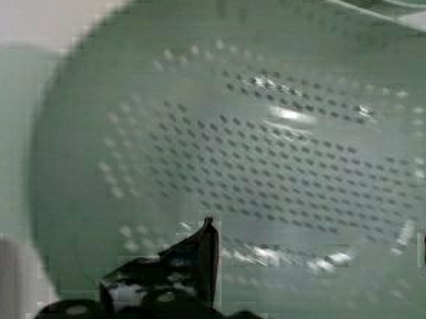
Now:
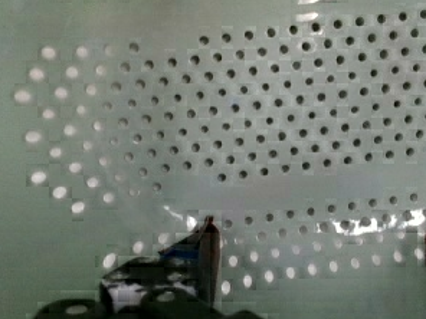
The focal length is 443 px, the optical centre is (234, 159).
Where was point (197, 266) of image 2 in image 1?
on the gripper
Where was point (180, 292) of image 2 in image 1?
on the gripper
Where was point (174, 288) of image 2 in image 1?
on the gripper
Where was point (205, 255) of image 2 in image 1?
on the gripper
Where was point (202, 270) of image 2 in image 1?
on the gripper
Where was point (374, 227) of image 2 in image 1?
out of view
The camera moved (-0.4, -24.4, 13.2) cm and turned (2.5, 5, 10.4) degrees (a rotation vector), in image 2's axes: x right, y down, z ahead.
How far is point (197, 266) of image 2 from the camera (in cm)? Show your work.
Match in image 1: it moves with the camera, so can't triangulate
Estimated depth ≈ 12.1 cm
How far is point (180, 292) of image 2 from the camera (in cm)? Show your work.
Match in image 1: it moves with the camera, so can't triangulate
Estimated depth ≈ 10.4 cm
